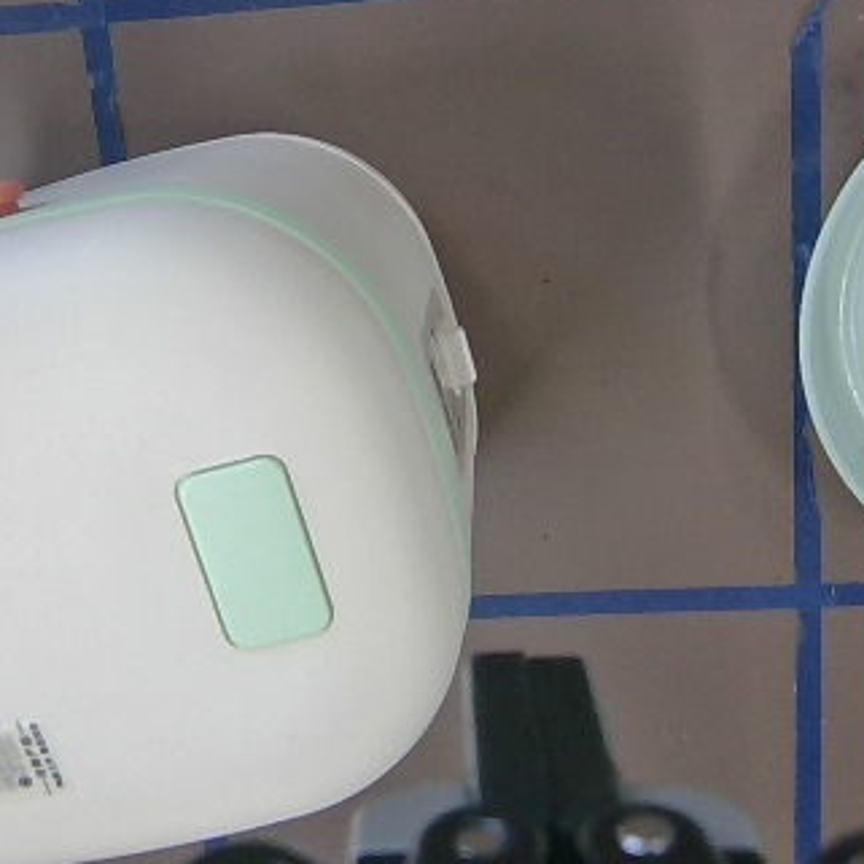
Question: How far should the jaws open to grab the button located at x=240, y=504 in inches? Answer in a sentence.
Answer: The button located at x=240, y=504 is approximately 1 in in width.

